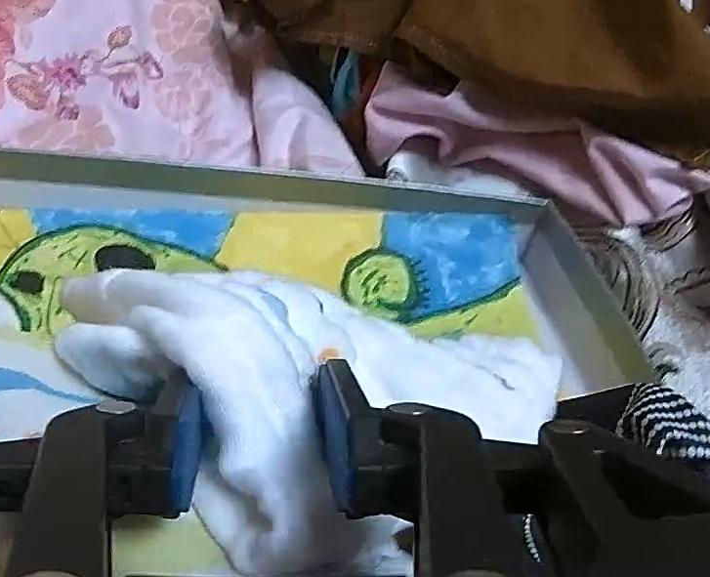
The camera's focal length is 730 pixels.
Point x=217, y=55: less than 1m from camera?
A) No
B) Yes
B

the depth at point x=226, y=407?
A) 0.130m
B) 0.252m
A

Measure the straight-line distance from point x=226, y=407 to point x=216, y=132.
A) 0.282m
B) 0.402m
A

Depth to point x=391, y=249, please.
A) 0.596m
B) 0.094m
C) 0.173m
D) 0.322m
D

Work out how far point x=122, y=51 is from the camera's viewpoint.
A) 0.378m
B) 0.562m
A

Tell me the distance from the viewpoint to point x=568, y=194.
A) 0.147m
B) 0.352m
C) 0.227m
B

